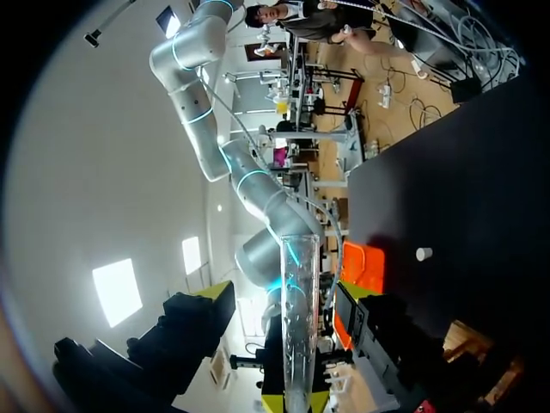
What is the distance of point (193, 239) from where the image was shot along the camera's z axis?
3.063 meters

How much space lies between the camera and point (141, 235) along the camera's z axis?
5.457ft

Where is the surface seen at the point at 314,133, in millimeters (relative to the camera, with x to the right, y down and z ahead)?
(396, -1079, 2221)

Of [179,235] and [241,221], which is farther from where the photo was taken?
[241,221]

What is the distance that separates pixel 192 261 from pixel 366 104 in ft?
11.703

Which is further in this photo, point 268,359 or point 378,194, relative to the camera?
point 378,194

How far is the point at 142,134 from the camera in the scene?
156.3 cm

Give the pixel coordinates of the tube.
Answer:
(295, 327)

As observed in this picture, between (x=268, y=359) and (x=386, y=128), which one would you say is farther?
(x=386, y=128)

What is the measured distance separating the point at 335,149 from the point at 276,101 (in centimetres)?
194.9

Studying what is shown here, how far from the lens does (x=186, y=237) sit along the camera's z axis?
9.269 feet

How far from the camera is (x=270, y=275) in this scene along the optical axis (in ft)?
1.110

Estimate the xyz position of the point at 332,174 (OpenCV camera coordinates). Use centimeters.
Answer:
(89.5, -76.9, 326.4)

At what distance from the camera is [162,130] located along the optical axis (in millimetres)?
1984

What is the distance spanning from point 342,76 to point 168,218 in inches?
116.54

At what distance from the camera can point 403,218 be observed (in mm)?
321

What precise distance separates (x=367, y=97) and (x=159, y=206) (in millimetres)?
2943

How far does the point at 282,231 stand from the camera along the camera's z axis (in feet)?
1.154
